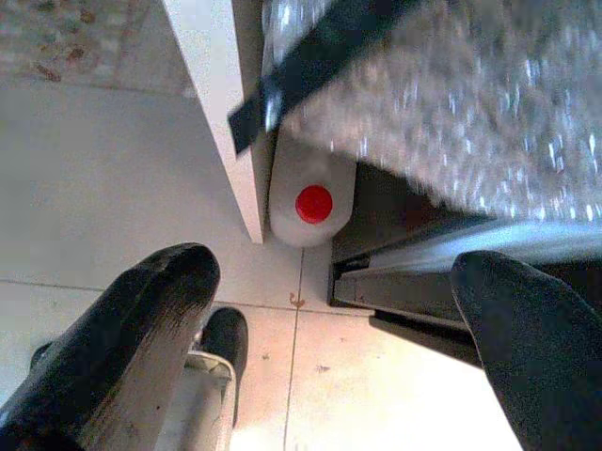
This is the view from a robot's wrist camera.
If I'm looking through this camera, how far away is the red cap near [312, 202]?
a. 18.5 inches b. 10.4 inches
a. 18.5 inches

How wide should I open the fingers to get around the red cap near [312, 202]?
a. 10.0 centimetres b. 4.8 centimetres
b. 4.8 centimetres

